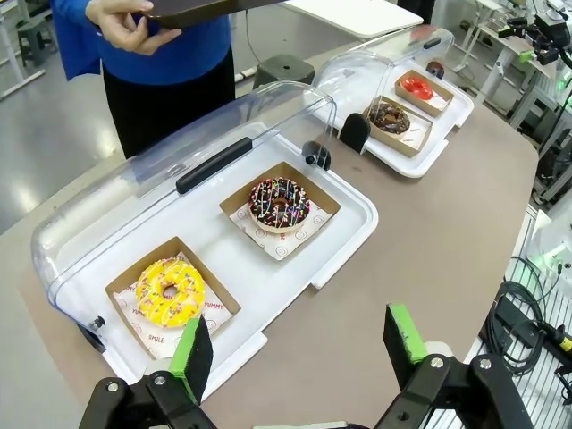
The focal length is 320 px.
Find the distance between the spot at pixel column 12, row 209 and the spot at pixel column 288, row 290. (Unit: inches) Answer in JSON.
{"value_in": 73.7}
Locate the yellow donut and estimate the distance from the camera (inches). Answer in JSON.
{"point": [171, 291], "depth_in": 16.6}
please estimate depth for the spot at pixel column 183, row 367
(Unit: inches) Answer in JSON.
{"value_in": 3.9}
